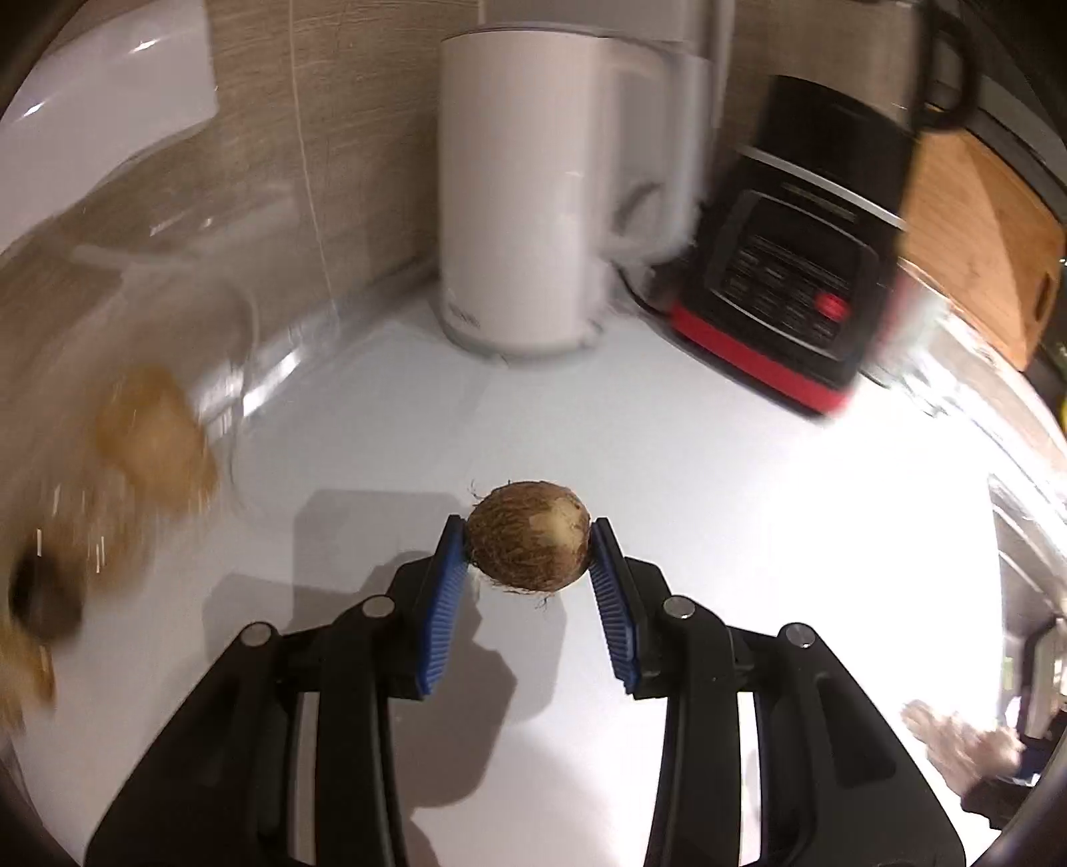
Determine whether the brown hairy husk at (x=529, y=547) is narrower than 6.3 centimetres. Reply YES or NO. YES.
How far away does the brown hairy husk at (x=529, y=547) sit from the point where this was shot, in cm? Roughly 10 centimetres from the viewpoint.
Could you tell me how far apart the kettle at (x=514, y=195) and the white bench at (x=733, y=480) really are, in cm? Roughly 23 centimetres in a straight line.
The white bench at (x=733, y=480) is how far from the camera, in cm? Estimated at 24 centimetres.
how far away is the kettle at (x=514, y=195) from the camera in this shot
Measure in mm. 228 millimetres or so.
